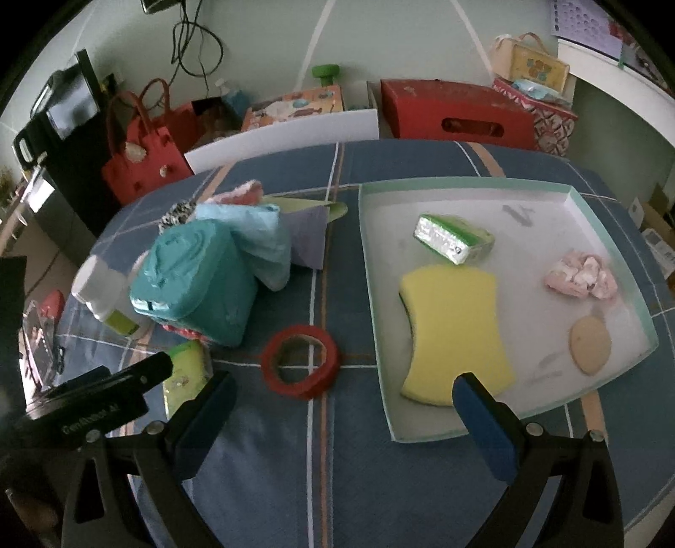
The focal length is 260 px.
Given the blue plaid cloth near (x=379, y=463) and the tray near (x=520, y=309), the farther one from the lens is the tray.
By my estimate, the red cardboard box near (x=457, y=116) is 15.4 inches from the camera.
Depth comparison of the spot at (x=436, y=162) and the colourful printed toy box near (x=295, y=106): the farther is the colourful printed toy box near (x=295, y=106).
From the camera, the red felt handbag near (x=143, y=163) is more distant than the spot at (x=409, y=345) by 9.6 inches.
